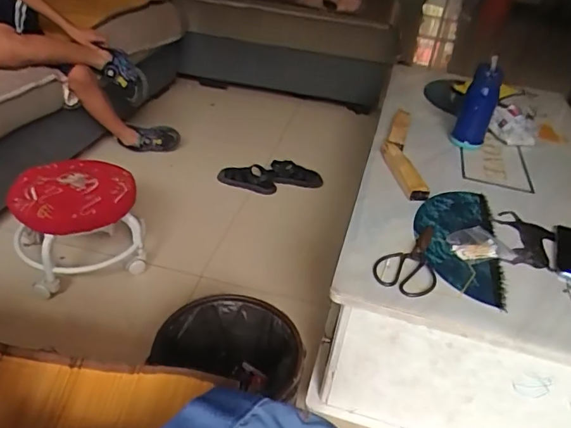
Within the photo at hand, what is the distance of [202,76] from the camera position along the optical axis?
2504 millimetres

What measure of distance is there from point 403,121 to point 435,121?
88 millimetres

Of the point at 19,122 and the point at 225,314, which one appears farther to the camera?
the point at 19,122

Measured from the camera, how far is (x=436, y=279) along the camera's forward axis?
2.534ft

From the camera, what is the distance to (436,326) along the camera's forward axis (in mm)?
727

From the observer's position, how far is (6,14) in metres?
1.447

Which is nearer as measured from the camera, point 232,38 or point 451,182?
point 451,182

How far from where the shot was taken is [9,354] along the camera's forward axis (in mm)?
509

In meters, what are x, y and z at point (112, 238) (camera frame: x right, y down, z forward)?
(-0.485, 0.068, 1.326)

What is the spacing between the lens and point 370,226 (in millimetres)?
904

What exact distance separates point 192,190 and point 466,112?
35.91 inches

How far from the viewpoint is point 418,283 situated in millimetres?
757

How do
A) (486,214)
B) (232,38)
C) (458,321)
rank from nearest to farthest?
(458,321)
(486,214)
(232,38)

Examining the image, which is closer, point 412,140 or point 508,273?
point 508,273

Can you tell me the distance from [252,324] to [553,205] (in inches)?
27.11

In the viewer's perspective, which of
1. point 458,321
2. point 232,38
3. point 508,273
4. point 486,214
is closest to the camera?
point 458,321

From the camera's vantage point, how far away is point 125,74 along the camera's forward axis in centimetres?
152.2

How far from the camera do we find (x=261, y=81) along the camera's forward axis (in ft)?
7.706

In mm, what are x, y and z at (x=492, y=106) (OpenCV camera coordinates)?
(518, -270, 1183)

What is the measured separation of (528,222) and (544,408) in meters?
0.363

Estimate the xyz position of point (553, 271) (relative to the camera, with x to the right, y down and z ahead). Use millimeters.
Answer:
(473, 101, 833)

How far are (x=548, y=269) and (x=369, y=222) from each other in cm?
32.5

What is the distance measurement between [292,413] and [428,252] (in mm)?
543
